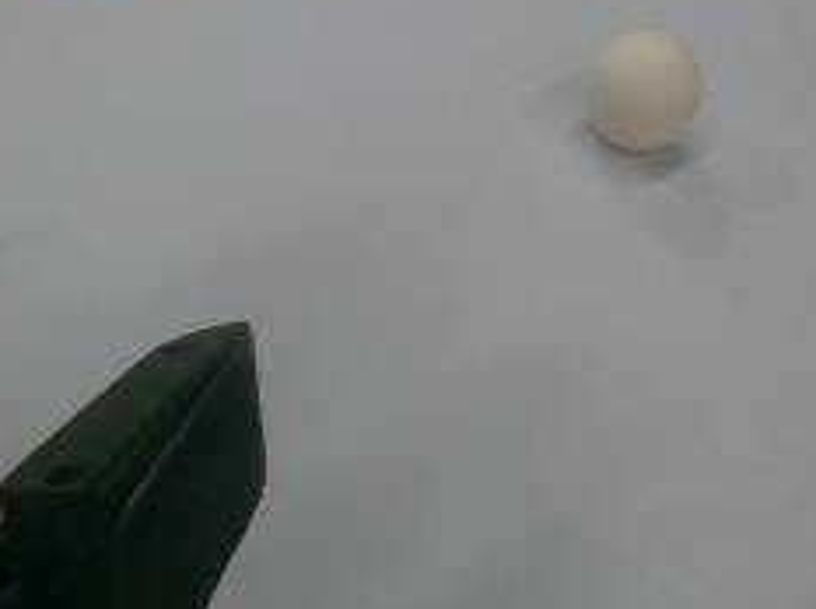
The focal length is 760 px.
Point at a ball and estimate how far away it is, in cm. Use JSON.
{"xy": [646, 92], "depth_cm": 24.7}
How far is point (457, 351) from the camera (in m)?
0.212
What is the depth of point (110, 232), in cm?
22.3
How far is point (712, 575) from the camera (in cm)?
18.2
